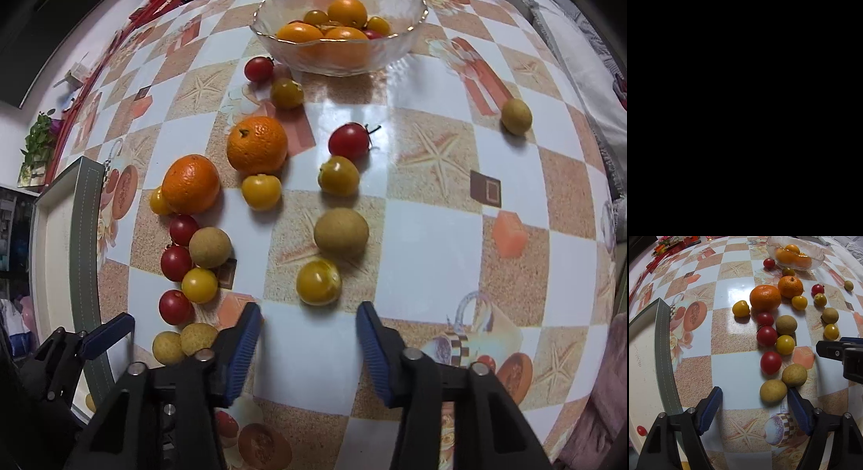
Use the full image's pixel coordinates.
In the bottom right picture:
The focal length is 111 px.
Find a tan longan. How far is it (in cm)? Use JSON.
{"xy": [773, 390], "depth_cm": 9.9}
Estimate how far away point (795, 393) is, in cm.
9.9
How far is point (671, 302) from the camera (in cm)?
14.6
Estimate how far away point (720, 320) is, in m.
0.136
